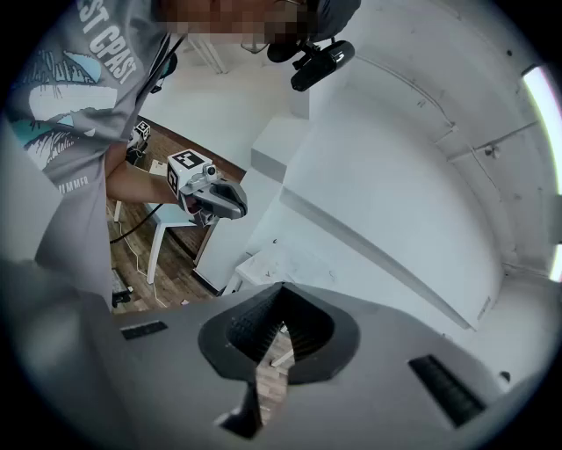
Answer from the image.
<question>How much extra depth does the point at (169, 235) have over the point at (312, 156)? In meters, please. Round it.</question>
<answer>0.3</answer>
<question>How far is the point at (333, 224) from me, looking through this camera? In meters, please. Round it.</question>
<answer>1.4</answer>
<question>What's the depth of the point at (284, 267) in this frame? In meters, please. Round it.</question>
<answer>1.4</answer>
<question>If I'm looking through this camera, how far away is the point at (354, 199)? In meters, please. Round it.</question>
<answer>1.2</answer>
<question>How far are the point at (312, 156) and the point at (309, 237) from each other? In meters, please. Round it.</question>
<answer>0.8</answer>
<question>Say the depth of the point at (309, 237). In meters, please. Round it.</question>
<answer>1.4</answer>
<question>Calculate the distance from the point at (273, 238) to the point at (284, 267). In meters, please. Round it.</question>
<answer>0.3</answer>
